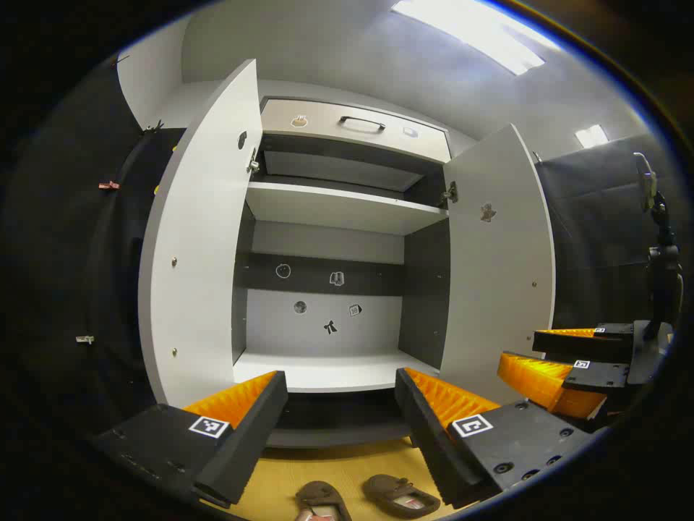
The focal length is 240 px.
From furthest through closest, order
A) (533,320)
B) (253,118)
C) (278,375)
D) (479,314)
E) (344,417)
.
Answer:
(344,417)
(479,314)
(253,118)
(533,320)
(278,375)

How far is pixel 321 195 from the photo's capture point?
0.504m

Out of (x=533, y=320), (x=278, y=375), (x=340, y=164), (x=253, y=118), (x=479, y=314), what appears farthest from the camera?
(x=340, y=164)

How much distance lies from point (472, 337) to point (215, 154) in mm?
569

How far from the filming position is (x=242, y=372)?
425 millimetres

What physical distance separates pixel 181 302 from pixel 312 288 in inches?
20.20

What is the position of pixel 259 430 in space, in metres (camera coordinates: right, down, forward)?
(-0.044, 0.097, 0.080)

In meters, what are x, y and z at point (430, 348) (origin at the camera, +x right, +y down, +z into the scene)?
(0.231, 0.271, 0.562)

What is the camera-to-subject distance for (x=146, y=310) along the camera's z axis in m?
0.136

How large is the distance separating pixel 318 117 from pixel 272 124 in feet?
0.403

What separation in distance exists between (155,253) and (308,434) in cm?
57.2

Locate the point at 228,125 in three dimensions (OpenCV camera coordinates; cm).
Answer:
(-16.2, -21.5, 23.9)

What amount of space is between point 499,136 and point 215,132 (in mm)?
531

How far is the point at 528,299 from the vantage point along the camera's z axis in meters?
0.294

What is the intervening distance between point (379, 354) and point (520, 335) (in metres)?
0.467

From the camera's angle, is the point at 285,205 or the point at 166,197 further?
the point at 285,205

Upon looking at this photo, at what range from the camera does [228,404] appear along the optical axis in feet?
0.288

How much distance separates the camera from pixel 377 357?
64.0 centimetres

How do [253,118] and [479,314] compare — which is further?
[479,314]

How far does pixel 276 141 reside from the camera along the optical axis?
0.511 metres

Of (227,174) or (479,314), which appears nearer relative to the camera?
(227,174)

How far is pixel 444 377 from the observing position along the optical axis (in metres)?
0.446

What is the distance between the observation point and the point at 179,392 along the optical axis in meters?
0.155
